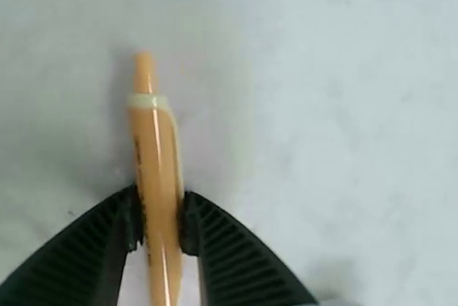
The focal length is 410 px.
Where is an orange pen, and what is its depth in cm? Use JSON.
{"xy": [152, 142], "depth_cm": 13.4}
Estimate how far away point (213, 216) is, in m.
0.119
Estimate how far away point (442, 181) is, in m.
0.156
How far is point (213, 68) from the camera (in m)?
0.139
